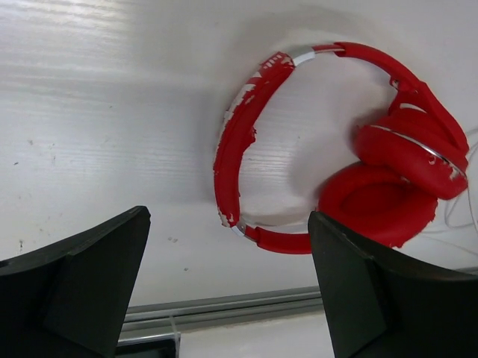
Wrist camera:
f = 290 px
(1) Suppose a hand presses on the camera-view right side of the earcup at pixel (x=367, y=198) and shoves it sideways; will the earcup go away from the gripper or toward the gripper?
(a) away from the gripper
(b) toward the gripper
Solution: b
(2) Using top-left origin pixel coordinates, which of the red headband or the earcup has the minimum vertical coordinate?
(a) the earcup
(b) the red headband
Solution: b
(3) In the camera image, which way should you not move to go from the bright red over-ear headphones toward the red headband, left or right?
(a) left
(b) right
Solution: b
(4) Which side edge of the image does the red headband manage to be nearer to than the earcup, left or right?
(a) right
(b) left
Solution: b
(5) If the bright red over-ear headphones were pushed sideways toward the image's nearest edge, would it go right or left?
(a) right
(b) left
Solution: a
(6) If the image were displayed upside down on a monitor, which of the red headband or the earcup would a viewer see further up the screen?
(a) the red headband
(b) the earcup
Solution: b
